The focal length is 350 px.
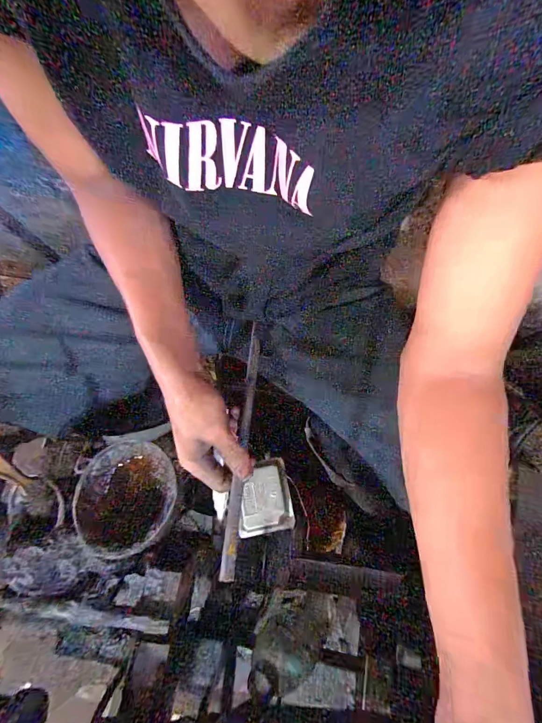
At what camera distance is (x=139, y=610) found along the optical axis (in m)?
0.37

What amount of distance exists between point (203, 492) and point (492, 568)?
0.30m

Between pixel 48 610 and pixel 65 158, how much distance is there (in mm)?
453

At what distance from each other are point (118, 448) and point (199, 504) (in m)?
0.13

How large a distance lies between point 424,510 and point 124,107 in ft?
1.21

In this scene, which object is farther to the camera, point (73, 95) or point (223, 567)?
point (223, 567)

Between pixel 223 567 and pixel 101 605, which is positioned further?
pixel 101 605

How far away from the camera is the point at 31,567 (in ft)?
1.25

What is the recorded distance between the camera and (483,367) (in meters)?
0.27

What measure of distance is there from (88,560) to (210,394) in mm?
249

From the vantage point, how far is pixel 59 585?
0.38 metres

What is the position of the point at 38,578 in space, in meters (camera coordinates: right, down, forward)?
(-0.253, 0.236, 0.378)

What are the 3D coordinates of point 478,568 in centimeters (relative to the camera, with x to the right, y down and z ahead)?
(13.8, 13.8, 23.2)

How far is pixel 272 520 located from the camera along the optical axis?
42.2 centimetres

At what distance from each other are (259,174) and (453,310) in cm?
19.2

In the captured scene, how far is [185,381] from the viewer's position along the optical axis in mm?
331

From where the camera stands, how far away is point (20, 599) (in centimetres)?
36.8

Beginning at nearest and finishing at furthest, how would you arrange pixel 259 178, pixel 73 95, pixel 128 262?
pixel 73 95
pixel 259 178
pixel 128 262

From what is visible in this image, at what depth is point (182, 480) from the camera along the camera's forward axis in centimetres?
42.8

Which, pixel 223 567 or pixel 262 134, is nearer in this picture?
pixel 262 134

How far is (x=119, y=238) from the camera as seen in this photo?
359mm

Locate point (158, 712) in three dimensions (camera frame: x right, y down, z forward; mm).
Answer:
(-106, 330, 326)

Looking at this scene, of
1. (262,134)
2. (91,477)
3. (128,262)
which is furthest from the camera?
(91,477)
